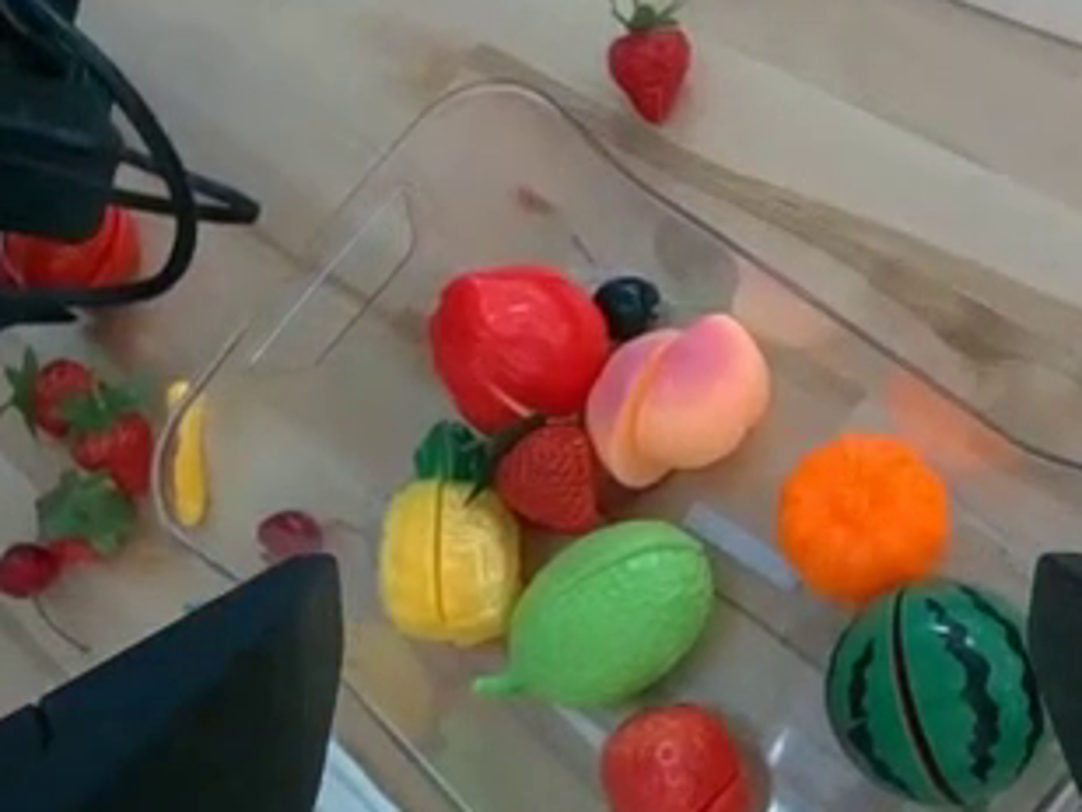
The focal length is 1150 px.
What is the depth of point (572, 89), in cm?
46.1
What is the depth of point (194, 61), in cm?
53.0
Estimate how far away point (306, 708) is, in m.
0.09
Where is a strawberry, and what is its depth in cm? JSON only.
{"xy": [653, 57], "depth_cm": 42.5}
